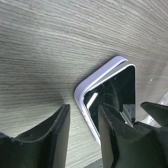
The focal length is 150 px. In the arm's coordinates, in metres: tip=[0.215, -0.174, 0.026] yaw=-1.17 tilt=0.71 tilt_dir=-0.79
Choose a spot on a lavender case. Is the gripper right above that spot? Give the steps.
Lavender case: pixel (78, 97)
Going straight down, the gripper lands at: (82, 106)
Gap right in the image ≈ -0.001 m
Gap up in the image ≈ 0.010 m
Image right, in the arm's axes = (cos(yaw), sin(yaw)) = (cos(-1.17), sin(-1.17)) = (0.390, -0.921)
Image up, in the arm's axes = (-sin(yaw), cos(yaw)) = (0.921, 0.390)
Move = gap right × image right + gap up × image up = -0.001 × (0.390, -0.921) + 0.010 × (0.921, 0.390) = (0.009, 0.005) m
Target = tip + move = (0.215, -0.174) + (0.009, 0.005) = (0.224, -0.169) m
Length of the move = √(0.009² + 0.005²) = 0.010 m
Lined up (within 0.02 m)? 0.010 < 0.02, so yes
